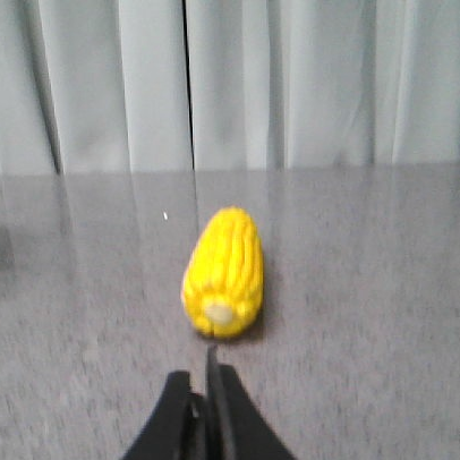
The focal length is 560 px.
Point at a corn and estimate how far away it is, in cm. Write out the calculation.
Pixel: (222, 291)
Opposite edges: (185, 272), (262, 272)
Span in pixels = 262 - 185 = 77 px
Physical span ~ 5.0 cm
Distance = focal length * physical span / span in pixels = 560 * 5.0 / 77 = 36.4 cm
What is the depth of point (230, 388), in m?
0.102
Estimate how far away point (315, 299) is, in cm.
39.8
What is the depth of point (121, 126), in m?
0.777
